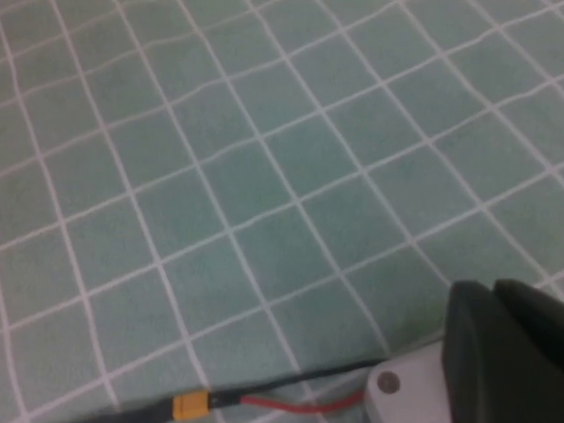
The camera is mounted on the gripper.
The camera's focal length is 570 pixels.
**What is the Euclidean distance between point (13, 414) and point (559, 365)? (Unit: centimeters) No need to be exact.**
26

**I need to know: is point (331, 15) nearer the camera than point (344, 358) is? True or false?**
false

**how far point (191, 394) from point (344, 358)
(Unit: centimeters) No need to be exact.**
7

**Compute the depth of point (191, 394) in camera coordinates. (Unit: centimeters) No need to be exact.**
26

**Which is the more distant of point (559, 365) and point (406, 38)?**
point (406, 38)

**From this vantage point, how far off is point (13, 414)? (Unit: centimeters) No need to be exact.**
27

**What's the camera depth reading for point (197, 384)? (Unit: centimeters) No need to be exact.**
26

